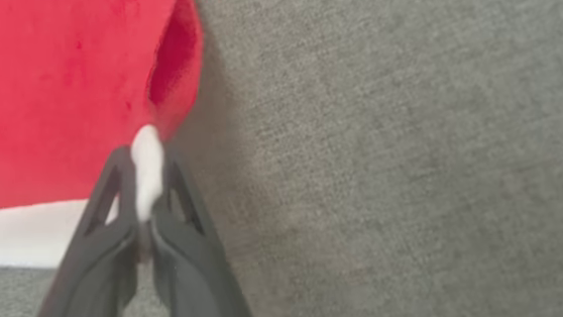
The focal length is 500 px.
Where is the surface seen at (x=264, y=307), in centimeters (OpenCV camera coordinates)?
(-0.4, 3.8, 12.9)

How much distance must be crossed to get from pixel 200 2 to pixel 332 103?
0.157 ft

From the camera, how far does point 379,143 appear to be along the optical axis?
0.123 metres

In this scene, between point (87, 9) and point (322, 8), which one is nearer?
point (322, 8)

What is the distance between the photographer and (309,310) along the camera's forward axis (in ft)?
0.417

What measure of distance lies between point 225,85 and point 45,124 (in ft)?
0.223

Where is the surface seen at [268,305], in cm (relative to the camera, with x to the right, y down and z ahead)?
(-0.3, 3.7, 12.9)

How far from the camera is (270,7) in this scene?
13.2 cm

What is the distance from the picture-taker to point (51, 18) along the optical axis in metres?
0.158

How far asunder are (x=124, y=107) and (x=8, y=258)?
6.4 cm

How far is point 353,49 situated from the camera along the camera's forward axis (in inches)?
4.96

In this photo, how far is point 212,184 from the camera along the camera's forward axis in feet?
0.430

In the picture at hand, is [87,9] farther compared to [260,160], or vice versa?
[87,9]

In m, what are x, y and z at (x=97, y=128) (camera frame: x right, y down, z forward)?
(-0.058, -0.009, 0.149)

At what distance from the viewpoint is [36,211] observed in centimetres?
14.9

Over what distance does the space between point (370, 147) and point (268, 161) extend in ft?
0.079

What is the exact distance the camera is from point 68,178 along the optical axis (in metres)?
0.149

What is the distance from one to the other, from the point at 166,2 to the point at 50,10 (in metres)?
0.050

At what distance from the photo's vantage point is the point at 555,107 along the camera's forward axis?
0.389 ft

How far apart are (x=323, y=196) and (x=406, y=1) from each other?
0.163 feet
